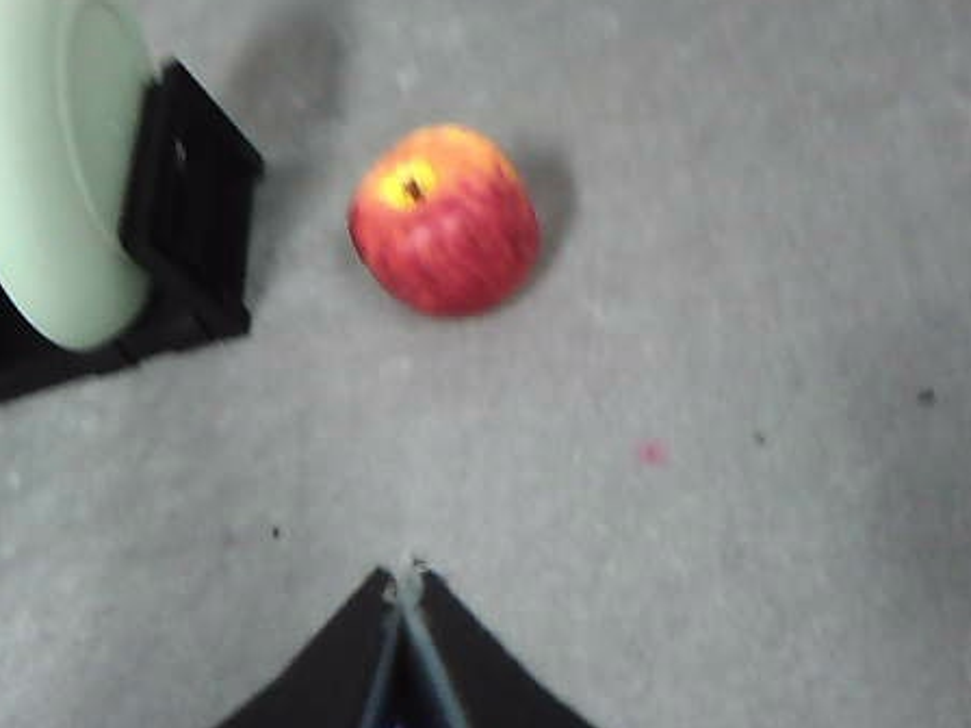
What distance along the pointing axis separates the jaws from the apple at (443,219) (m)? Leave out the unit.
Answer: 0.253
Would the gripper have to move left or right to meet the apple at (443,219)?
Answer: right
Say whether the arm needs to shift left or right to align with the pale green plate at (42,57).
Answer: left
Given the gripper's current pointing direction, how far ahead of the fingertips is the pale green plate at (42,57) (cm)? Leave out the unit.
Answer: 27.6
